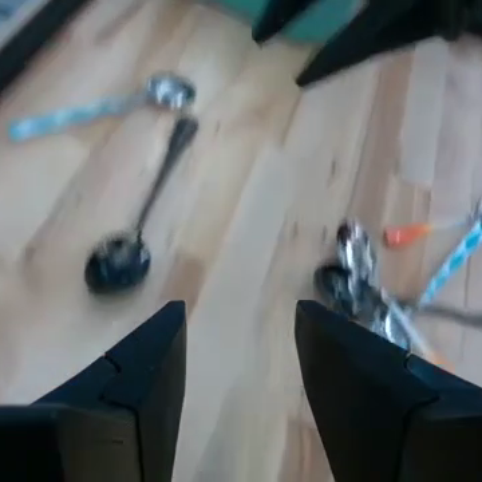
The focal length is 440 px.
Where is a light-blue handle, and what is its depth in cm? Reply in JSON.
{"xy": [475, 234], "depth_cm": 41.3}
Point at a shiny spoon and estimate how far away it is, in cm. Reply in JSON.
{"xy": [119, 261], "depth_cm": 30.8}
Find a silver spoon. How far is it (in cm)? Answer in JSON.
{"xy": [166, 93], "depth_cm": 41.8}
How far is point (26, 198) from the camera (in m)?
0.340
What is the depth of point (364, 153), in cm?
43.9
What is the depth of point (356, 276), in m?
0.348
